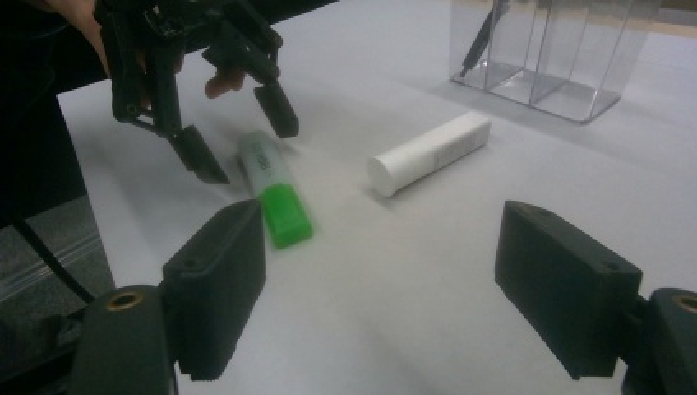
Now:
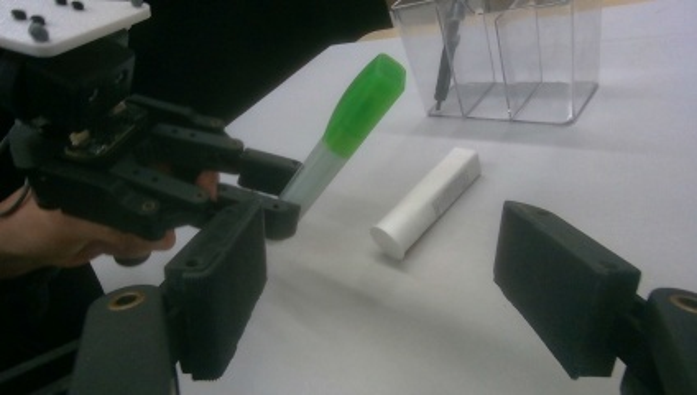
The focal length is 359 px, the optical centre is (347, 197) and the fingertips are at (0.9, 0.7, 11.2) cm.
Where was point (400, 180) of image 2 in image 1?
[409, 125]
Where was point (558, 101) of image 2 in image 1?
[579, 101]
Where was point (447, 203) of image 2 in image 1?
[448, 160]
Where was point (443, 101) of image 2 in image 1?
[469, 69]
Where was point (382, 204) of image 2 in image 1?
[387, 139]
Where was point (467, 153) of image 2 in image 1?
[481, 119]
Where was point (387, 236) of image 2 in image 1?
[384, 170]
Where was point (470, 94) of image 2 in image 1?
[498, 72]
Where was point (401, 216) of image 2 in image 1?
[403, 156]
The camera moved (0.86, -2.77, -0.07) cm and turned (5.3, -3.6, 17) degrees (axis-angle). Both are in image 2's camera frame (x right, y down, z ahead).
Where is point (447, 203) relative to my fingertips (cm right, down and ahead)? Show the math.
Match in image 1: (448, 160)
Lens distortion: small
With the camera's turn undone = (448, 160) rotated by (-5.3, 3.6, -17) degrees = (461, 161)
Parallax in y = 161 - 203 = -42 px
Pixels from centre = 161 - 197 = -36 px
Depth = (focal length * move down - pixels from centre * move ahead) / parallax = (359 * (-2.77) - (-36) * (-0.07)) / (-42) = (-994.43 - 2.52) / (-42) = -996.95 / (-42) = 23.7 cm
Right of the camera = (x - centre x) * depth / focal length = (447 - 347) * 23.7 / 359 = 6.6 cm
Down from the camera = (y - centre y) * depth / focal length = (203 - 197) * 23.7 / 359 = 0.4 cm
From the fingertips = (right, down, depth) - fingertips = (6.6, 0.4, 23.7) - (0.9, 0.7, 11.2) = (5.7, -0.3, 12.5) cm
Is that point where the fingertips would close? no
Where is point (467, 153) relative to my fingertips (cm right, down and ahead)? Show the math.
Match in image 1: (481, 119)
Lens distortion: small
With the camera's turn undone = (481, 119) rotated by (-5.3, 3.6, -17) degrees = (480, 112)
Parallax in y = 112 - 153 = -41 px
Pixels from centre = 112 - 197 = -85 px
Depth = (focal length * move down - pixels from centre * move ahead) / parallax = (359 * (-2.77) - (-85) * (-0.07)) / (-41) = (-994.43 - 5.95) / (-41) = -1000.38 / (-41) = 24.4 cm
Right of the camera = (x - centre x) * depth / focal length = (467 - 347) * 24.4 / 359 = 8.2 cm
Down from the camera = (y - centre y) * depth / focal length = (153 - 197) * 24.4 / 359 = -3.0 cm
From the fingertips = (right, down, depth) - fingertips = (8.2, -3.0, 24.4) - (0.9, 0.7, 11.2) = (7.3, -3.7, 13.2) cm
Is that point where the fingertips would close? no
